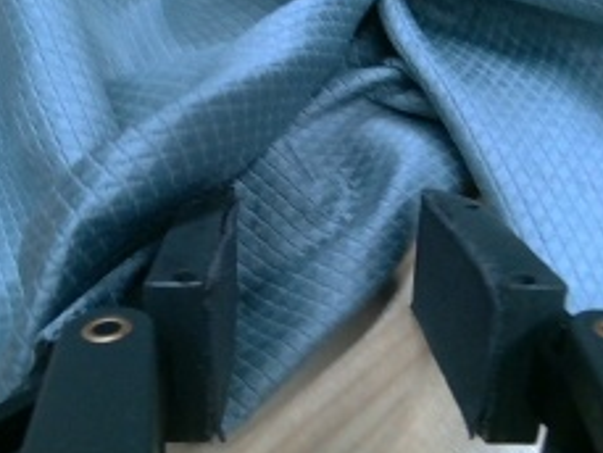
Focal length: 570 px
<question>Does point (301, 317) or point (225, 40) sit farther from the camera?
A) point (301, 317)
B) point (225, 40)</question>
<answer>B) point (225, 40)</answer>
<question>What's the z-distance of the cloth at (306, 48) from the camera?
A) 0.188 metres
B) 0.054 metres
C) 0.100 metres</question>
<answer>C) 0.100 metres</answer>
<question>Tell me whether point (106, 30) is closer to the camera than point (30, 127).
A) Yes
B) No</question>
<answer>B) No</answer>
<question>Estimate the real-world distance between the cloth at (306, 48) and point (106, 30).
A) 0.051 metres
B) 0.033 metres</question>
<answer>A) 0.051 metres</answer>
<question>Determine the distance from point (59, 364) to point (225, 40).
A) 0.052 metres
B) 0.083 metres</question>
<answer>B) 0.083 metres</answer>
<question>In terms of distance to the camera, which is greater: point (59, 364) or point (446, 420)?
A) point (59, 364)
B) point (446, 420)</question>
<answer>B) point (446, 420)</answer>
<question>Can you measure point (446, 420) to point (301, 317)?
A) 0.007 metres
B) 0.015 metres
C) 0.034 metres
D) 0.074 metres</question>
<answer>C) 0.034 metres</answer>
